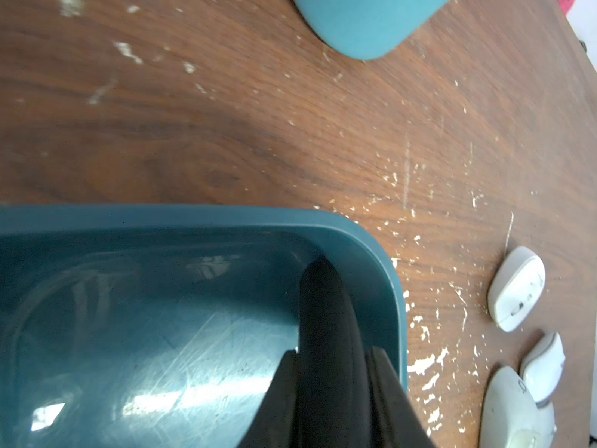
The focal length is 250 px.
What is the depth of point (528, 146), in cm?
32.9
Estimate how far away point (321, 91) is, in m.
0.162
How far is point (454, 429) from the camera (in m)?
0.250
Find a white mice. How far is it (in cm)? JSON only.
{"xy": [517, 425], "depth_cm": 25.5}
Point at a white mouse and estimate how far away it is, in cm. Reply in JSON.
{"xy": [517, 283], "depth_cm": 26.8}
